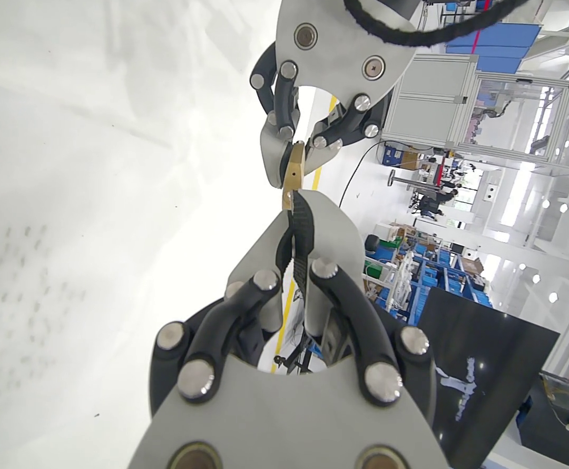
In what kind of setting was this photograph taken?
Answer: A bright indoor workshop or laboratory
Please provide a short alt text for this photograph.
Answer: Two grey and black robotic grippers meet at a small brass-coloured object above a white surface.
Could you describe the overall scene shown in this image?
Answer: Two robotic grippers with grey bodies and black linkages face each other, with a small brass-coloured object between their fingertips. A pale, lightly marked surface fills the left side. The right side shows a bright indoor workspace, turned sideways, with shelving, equipment and a dark panel.
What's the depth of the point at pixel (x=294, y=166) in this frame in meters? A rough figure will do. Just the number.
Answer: 0.15
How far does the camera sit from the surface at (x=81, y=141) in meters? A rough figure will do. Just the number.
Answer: 0.18
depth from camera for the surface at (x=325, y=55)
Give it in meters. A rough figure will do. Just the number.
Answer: 0.12
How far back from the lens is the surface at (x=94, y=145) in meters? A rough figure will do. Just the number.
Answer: 0.19
